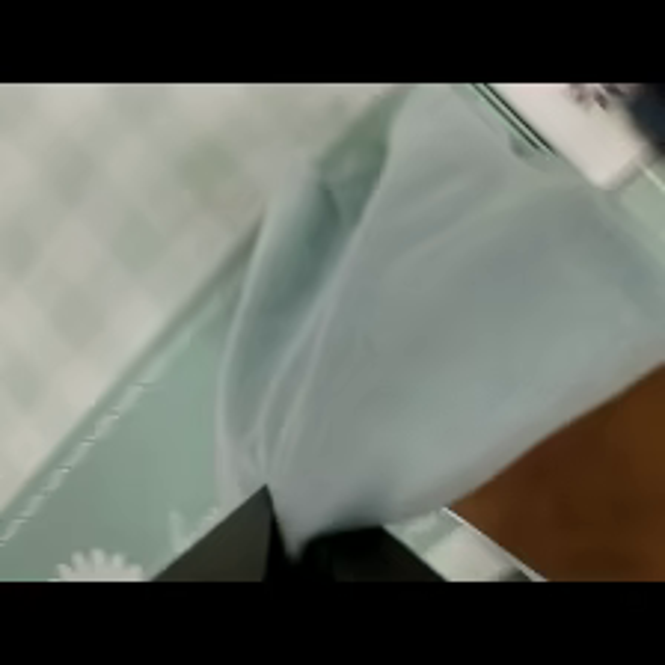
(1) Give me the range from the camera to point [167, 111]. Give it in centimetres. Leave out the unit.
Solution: 52.5
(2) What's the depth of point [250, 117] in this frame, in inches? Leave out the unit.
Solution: 19.9
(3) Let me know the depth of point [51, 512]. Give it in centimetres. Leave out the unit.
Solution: 60.6
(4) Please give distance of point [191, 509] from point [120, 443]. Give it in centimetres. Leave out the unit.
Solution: 8.3
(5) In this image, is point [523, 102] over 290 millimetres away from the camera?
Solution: yep
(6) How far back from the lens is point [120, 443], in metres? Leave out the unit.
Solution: 0.577
